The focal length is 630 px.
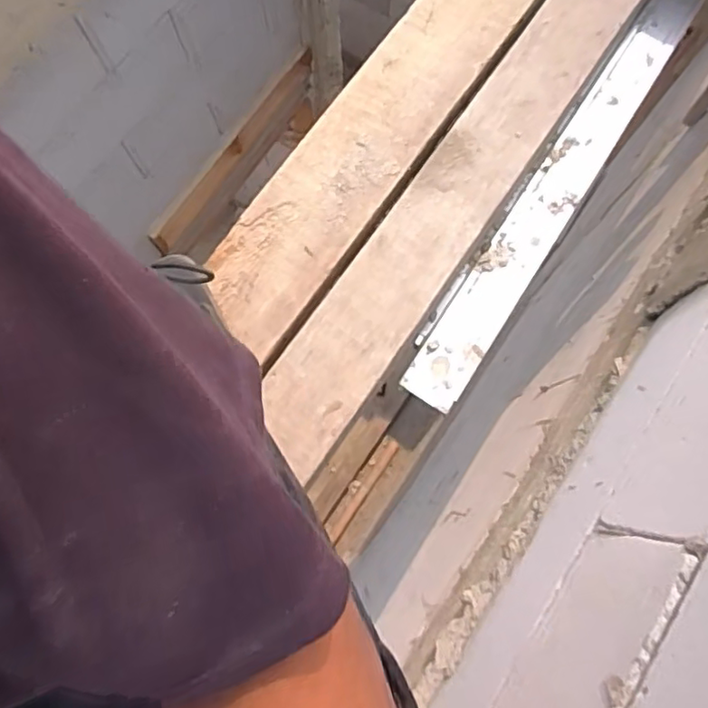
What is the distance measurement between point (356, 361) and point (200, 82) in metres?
1.361

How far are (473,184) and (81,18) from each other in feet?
3.102

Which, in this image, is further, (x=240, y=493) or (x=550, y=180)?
(x=550, y=180)

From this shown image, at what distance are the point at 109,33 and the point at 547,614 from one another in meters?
1.390

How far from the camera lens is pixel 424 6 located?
0.896 metres

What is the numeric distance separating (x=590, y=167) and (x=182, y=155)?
1.316 metres

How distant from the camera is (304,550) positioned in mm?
190

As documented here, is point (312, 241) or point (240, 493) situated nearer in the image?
point (240, 493)

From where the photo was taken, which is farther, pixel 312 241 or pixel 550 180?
pixel 550 180

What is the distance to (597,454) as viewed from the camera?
0.765 meters

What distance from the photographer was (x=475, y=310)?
0.878 m

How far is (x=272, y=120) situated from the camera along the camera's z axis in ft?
7.607

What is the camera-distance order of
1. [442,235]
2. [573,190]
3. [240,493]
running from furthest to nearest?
[573,190], [442,235], [240,493]

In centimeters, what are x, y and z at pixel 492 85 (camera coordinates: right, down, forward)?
(20.5, -39.6, 88.2)

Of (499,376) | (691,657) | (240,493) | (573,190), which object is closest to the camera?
(240,493)

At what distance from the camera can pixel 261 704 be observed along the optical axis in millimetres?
236

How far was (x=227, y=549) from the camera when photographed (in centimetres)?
17.8

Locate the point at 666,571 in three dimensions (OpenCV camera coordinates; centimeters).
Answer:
(22.0, 15.0, 45.8)

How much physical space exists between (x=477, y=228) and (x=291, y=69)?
5.673ft

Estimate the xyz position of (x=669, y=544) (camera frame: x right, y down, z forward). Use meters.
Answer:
(0.232, 0.137, 0.478)

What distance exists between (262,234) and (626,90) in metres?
0.635

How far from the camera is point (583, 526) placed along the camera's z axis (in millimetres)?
654

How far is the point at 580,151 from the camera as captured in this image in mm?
933
